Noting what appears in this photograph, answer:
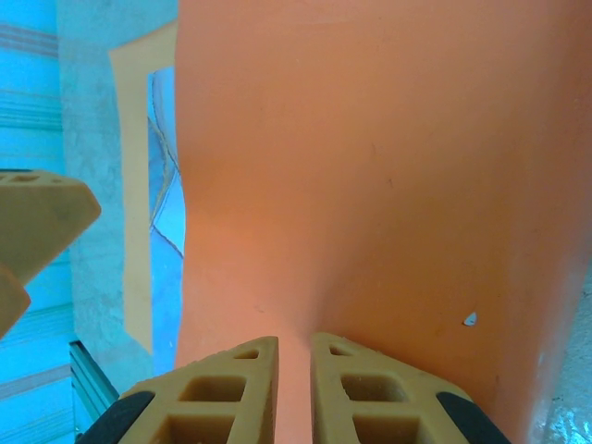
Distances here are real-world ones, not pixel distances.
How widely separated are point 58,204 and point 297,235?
113mm

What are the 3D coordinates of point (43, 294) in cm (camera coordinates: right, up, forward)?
(-40.1, -11.9, 57.7)

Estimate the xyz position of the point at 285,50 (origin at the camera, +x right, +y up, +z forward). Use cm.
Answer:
(-0.2, 4.5, 9.7)

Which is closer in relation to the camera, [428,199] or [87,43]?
[428,199]

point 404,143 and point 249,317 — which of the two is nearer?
point 404,143

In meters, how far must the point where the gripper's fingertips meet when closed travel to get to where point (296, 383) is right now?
0.016

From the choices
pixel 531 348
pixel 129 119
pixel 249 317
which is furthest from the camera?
pixel 129 119

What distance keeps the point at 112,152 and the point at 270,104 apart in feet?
1.128

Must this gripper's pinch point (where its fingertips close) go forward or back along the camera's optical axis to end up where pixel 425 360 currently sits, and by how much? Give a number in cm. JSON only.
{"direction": "back", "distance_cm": 1.9}

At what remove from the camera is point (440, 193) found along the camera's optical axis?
7.0 centimetres

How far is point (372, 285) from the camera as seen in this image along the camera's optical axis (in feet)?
0.271

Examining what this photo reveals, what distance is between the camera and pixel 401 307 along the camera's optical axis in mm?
78

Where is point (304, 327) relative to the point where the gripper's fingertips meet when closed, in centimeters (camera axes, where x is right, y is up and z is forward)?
(0.2, 0.4, 0.5)

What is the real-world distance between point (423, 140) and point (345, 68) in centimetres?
2.7

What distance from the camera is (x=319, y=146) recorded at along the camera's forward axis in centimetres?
9.1

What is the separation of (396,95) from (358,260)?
0.037m

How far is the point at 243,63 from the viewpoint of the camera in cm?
10.9

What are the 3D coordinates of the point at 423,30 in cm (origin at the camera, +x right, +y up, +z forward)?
(2.5, 3.7, 7.1)

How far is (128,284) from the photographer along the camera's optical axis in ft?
1.281

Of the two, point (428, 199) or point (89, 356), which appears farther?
point (89, 356)

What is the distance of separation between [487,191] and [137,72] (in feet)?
1.102

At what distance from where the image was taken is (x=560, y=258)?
0.061 metres

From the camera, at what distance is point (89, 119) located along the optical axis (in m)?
0.433

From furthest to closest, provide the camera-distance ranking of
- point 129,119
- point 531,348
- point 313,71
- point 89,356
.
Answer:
point 89,356 → point 129,119 → point 313,71 → point 531,348

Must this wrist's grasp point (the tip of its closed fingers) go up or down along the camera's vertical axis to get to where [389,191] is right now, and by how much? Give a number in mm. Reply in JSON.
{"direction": "up", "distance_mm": 40}

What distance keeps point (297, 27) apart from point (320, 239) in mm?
55

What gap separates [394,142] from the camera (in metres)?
0.076
